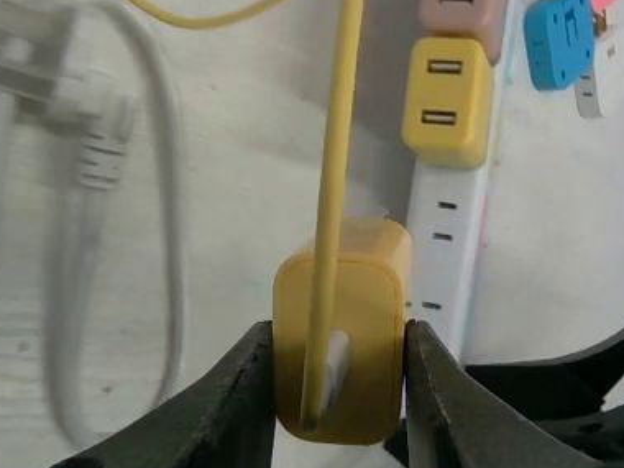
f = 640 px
### From the camera's view, which side of the white plug at [601, 89] faces away from the power strip, right or left, so a sideways reach there won't hit the power strip?
(A) right
(B) left
(A) right

### If this photo were mirrored left-to-right, would the power strip then appear to the left of the white plug at [601, 89]?
(A) yes
(B) no
(B) no

### Using the usual image convention with the origin at the top-left corner, which has a greater row index: the white plug at [601, 89] or the power strip?
(A) the white plug
(B) the power strip
(B) the power strip

### Reading the image from its top edge downward, does the power strip come after the yellow plug at [452, 74]?
(A) no
(B) yes
(B) yes

### Towing the white plug at [601, 89] and the power strip away from the lens together, is the white plug at [601, 89] the trailing one?
(A) yes
(B) no
(B) no

### Which would a tape measure from the camera show a bigger reading for, the white plug at [601, 89] or the power strip?
(A) the power strip
(B) the white plug
(B) the white plug

